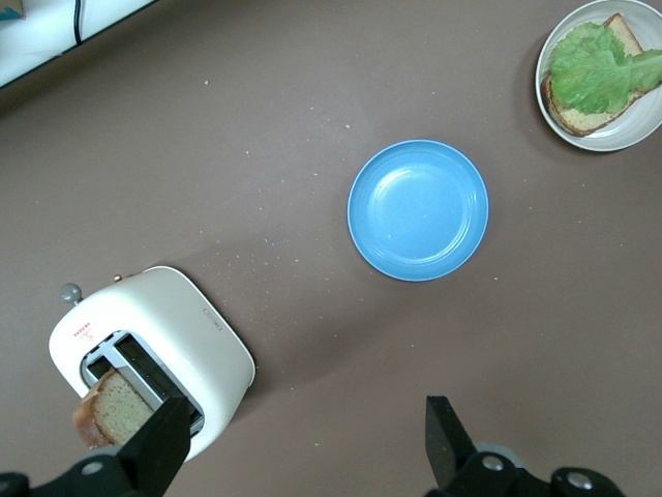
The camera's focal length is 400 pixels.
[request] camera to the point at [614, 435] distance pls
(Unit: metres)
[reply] Close to 0.629m.
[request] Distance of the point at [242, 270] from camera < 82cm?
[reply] yes
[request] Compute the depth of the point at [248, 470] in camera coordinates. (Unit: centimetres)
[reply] 64.1cm or so.
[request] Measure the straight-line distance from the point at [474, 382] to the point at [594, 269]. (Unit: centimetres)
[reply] About 24.7cm.
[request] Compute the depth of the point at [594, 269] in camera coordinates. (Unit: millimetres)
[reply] Roughly 594mm from the viewpoint.
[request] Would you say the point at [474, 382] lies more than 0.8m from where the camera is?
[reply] no
